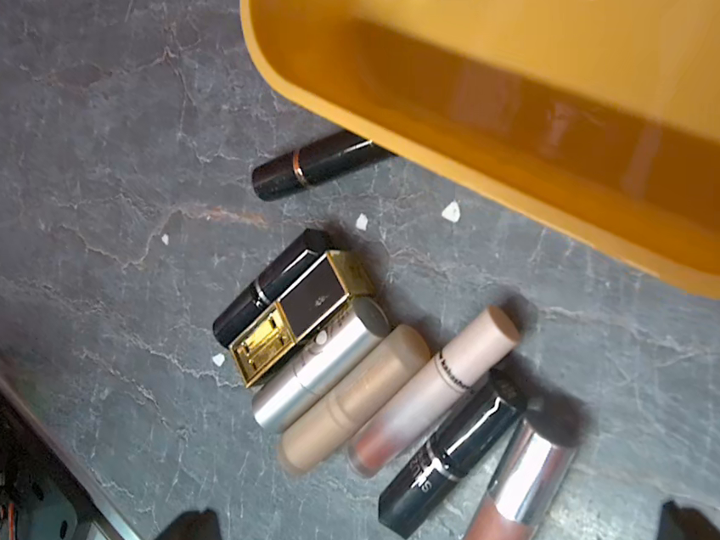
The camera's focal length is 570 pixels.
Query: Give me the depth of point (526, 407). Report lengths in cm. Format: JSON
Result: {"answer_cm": 22.7}
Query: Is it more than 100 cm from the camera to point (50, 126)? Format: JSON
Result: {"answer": false}
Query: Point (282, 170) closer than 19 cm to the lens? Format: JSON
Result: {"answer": false}
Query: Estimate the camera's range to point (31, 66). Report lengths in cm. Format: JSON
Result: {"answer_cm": 46.1}
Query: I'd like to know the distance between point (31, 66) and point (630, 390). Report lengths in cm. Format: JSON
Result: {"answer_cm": 47.1}
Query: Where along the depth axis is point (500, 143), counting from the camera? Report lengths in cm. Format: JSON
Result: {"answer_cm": 23.3}
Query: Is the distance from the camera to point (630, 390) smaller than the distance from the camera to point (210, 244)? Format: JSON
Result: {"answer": true}
